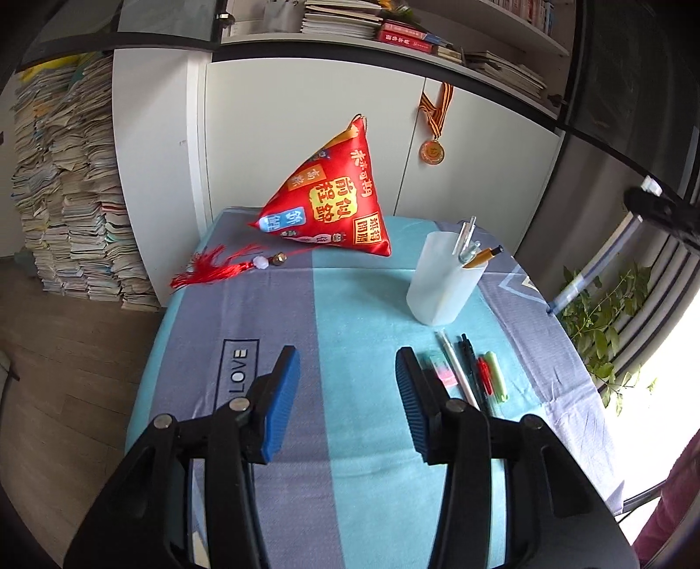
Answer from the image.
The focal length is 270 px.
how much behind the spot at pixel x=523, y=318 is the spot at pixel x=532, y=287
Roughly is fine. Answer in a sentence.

It's 7cm farther away.

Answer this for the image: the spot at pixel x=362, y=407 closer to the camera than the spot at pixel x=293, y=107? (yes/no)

Yes.

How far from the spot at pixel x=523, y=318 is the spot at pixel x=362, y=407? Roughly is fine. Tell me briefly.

Estimated: 29cm.

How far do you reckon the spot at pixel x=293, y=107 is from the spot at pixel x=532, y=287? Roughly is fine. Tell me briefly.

Somewhere around 63cm.

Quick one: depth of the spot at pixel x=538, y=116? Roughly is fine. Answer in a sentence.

That's 56cm.

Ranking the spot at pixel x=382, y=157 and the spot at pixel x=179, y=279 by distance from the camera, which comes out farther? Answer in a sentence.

I think the spot at pixel x=382, y=157.

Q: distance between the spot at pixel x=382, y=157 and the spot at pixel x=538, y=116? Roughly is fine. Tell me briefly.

Approximately 55cm.

